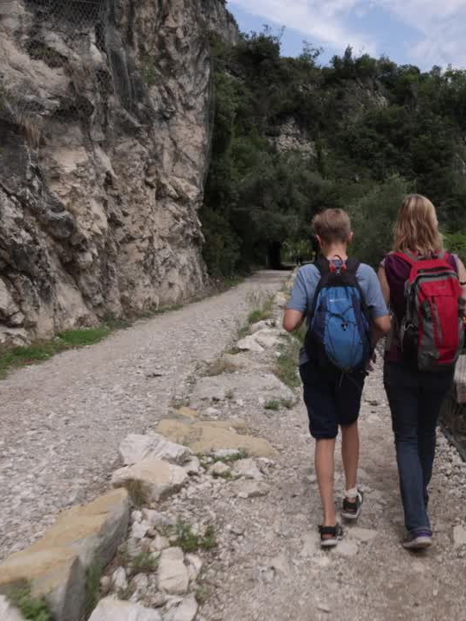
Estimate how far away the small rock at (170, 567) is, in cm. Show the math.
Edge pixels: (172, 546), (172, 593)
Actual size ≈ 24.7 cm
Apparent size = 593 - 546 = 47 px
Focal length ≈ 500 px
Depth = focal length × actual size / apparent size = 500 × 24.7 / 47 = 262.8 cm
